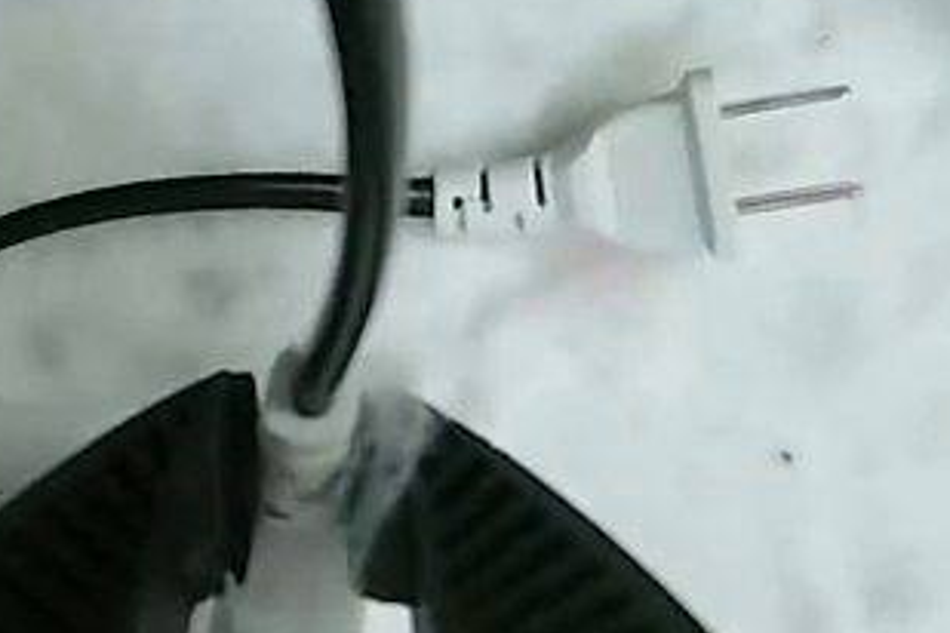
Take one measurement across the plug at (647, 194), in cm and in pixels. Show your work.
Physical size ≈ 1.9 cm
Edges: (645, 250), (652, 99)
Size in pixels = √((652 − 645)² + (250 − 99)²) = 151 px
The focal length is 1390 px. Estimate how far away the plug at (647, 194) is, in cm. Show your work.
Distance = focal length × physical size / size in pixels = 1390 × 1.9 / 151 = 17.5 cm
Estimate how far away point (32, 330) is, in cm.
18.3
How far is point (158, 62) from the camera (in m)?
0.19
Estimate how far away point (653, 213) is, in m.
0.18
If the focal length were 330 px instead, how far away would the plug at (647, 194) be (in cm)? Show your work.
Distance = focal length × physical size / size in pixels = 330 × 1.9 / 151 = 4.2 cm
